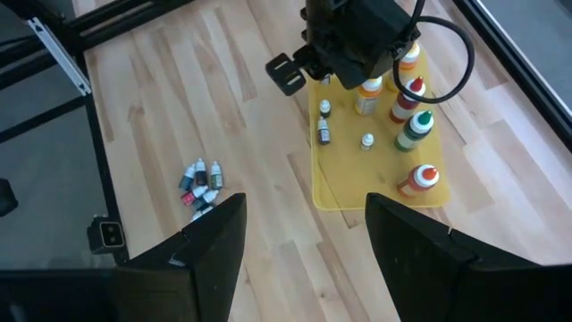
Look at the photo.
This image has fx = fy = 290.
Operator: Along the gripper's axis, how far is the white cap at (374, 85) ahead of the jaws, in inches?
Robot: 13.2 inches
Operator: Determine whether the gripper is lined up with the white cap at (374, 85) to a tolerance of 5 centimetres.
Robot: no
